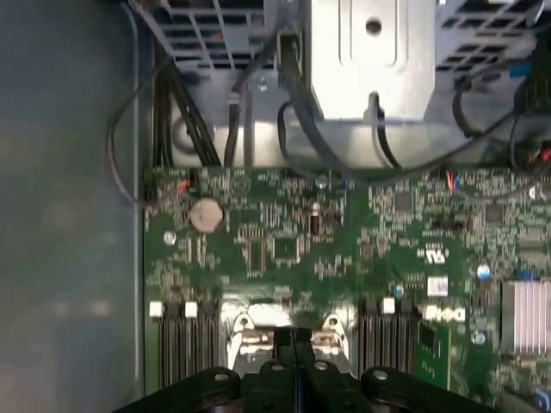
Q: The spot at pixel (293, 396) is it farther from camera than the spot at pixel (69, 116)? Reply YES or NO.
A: NO
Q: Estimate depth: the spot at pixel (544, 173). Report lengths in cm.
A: 20.6 centimetres
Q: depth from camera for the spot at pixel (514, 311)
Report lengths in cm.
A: 20.4 centimetres
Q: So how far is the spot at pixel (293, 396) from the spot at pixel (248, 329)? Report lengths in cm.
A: 12.3 centimetres
